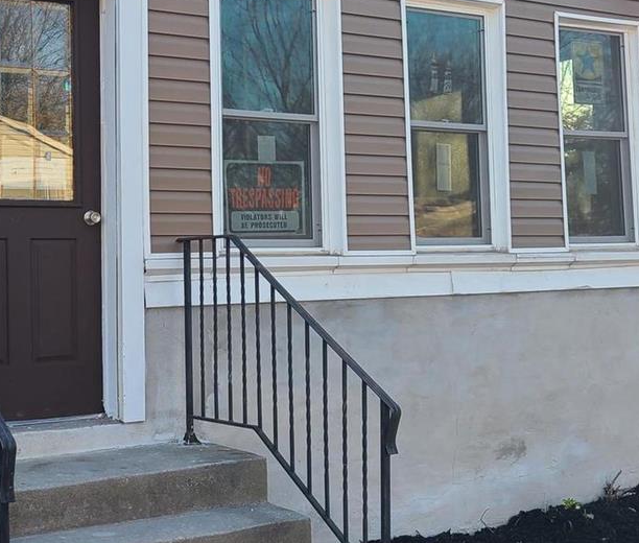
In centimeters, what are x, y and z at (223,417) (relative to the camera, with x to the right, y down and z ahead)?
(-44, 67, 550)

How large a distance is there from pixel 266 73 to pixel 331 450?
190 centimetres

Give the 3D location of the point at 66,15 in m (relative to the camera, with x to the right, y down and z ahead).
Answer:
(-1.13, -1.14, 5.32)

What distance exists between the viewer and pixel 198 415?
540 cm

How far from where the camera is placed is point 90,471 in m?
4.68

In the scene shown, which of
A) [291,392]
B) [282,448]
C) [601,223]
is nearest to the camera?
[291,392]

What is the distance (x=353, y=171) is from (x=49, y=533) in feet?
7.96

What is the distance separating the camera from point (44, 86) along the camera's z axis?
5286 millimetres

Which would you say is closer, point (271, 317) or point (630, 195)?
point (271, 317)

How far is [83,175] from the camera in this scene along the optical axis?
533cm

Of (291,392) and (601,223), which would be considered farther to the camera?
(601,223)

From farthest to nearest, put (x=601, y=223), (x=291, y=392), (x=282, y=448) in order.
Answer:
(x=601, y=223) → (x=282, y=448) → (x=291, y=392)

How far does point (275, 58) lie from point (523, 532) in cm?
272

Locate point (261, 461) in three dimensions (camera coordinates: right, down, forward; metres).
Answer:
(-0.24, 0.78, 4.93)

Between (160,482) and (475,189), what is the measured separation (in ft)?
8.81

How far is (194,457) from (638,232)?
337cm

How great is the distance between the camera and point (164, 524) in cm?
455

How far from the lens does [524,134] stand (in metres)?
6.58

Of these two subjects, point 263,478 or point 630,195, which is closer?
point 263,478

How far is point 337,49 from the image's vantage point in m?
5.92

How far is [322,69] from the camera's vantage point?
591 centimetres

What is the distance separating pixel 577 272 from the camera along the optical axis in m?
6.72

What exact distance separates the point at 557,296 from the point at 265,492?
95.8 inches
